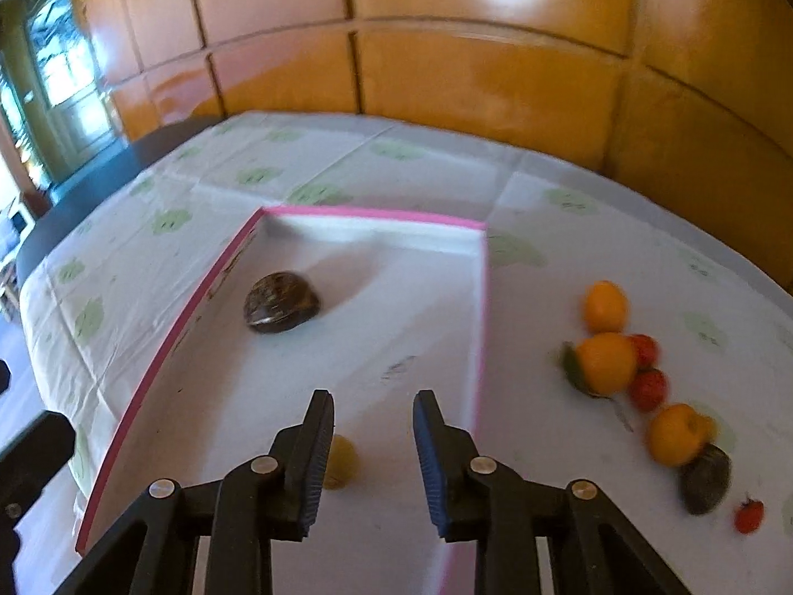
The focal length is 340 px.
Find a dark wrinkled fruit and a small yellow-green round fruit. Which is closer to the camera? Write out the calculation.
Dark wrinkled fruit: at (280, 301), depth ≈ 21.1 cm
Small yellow-green round fruit: at (340, 462), depth ≈ 15.7 cm
Comparison: 15.7 < 21.1
Answer: small yellow-green round fruit
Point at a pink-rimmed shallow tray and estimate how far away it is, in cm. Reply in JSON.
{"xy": [369, 212], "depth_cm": 26.4}
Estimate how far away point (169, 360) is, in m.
0.197
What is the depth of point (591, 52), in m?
0.252
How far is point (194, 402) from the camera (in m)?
0.198
